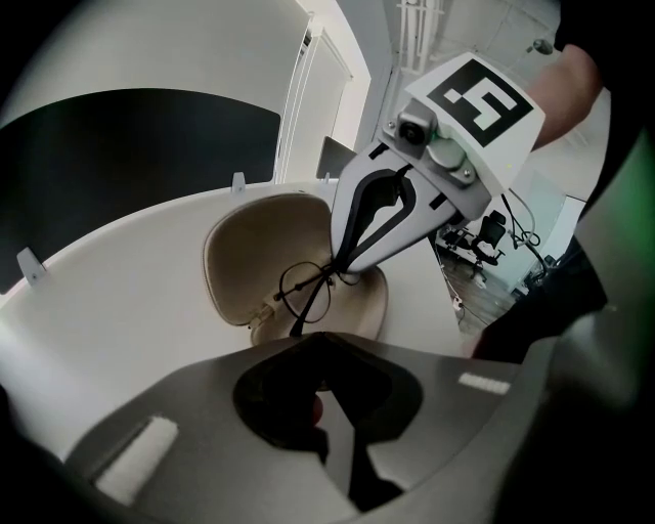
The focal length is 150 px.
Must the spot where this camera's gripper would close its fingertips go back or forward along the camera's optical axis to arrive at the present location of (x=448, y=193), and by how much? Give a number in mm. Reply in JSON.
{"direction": "back", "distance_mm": 22}

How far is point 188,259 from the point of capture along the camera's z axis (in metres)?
0.166

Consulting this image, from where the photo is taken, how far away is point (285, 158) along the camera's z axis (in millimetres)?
879

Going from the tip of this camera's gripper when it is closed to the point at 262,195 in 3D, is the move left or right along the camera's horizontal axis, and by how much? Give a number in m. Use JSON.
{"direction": "left", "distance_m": 0.191}

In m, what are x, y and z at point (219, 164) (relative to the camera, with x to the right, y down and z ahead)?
(-0.272, -0.246, 0.316)

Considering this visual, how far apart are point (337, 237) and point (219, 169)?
16.20 inches

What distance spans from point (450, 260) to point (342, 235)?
2985 mm

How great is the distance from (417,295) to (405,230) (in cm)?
16.2

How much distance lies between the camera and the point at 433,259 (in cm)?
34.7

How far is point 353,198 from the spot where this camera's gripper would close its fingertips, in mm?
104

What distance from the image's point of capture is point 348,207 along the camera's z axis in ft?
0.390

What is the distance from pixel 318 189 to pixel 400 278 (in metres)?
0.555

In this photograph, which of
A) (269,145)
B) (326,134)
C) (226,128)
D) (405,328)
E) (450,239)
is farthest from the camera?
(450,239)

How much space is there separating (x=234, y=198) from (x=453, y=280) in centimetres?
244.7

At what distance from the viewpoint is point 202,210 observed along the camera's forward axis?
0.897ft

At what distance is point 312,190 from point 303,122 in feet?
2.207

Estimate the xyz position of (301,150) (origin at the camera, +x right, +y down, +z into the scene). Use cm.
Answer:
(-16.9, -77.5, 96.5)

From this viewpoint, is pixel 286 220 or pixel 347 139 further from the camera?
pixel 347 139

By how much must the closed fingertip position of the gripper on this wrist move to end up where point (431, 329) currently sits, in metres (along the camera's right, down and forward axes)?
(0.130, 0.037, 0.058)

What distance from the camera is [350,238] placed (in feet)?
0.392

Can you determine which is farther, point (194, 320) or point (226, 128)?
point (226, 128)

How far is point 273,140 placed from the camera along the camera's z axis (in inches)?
16.91

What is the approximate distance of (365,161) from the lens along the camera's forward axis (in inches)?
4.44

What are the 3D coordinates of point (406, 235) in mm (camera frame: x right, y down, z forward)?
(59, -17, 103)

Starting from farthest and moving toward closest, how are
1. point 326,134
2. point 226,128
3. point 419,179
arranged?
point 326,134
point 226,128
point 419,179

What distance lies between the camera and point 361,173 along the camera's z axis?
11.4 centimetres

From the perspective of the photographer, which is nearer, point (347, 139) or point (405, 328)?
point (405, 328)
